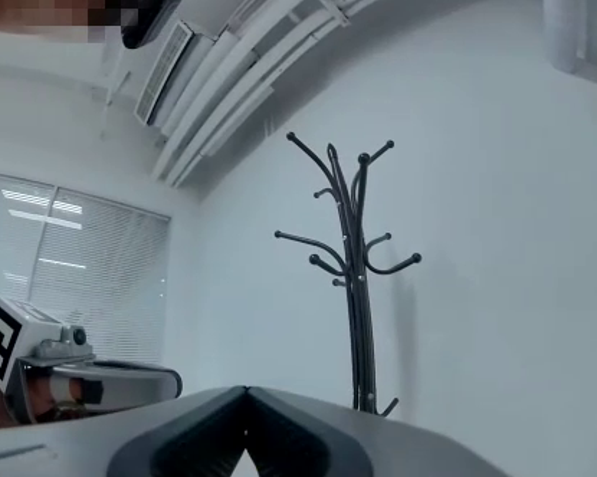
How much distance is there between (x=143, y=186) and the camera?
1.768 m

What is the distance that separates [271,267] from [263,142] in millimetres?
1025

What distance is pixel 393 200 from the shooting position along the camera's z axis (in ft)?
2.925

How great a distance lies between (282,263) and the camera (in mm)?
1190

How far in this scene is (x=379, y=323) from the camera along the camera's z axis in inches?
30.48

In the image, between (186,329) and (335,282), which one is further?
(186,329)

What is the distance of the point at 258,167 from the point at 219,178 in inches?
25.30

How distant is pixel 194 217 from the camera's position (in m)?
2.112

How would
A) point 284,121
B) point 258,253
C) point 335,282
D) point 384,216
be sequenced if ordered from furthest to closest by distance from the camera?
1. point 284,121
2. point 258,253
3. point 384,216
4. point 335,282

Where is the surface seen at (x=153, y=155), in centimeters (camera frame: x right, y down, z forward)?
(-146.6, -94.3, 195.2)

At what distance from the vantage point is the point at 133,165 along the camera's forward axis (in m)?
1.746

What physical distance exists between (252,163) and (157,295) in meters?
1.365

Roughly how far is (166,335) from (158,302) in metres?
0.296

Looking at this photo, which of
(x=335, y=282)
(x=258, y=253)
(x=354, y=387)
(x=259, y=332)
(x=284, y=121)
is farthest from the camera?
(x=284, y=121)

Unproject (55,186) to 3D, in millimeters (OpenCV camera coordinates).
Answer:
(-1923, -561, 1118)

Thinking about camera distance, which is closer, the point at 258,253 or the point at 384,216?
the point at 384,216

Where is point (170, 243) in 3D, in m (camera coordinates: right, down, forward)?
(-1.176, 0.013, 1.799)

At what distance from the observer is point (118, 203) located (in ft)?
5.015

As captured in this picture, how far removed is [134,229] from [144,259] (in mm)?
295

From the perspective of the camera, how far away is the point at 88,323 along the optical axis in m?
1.033

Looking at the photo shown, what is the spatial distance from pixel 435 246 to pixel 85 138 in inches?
107.26

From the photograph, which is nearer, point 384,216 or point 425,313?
point 425,313

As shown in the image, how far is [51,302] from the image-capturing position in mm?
870
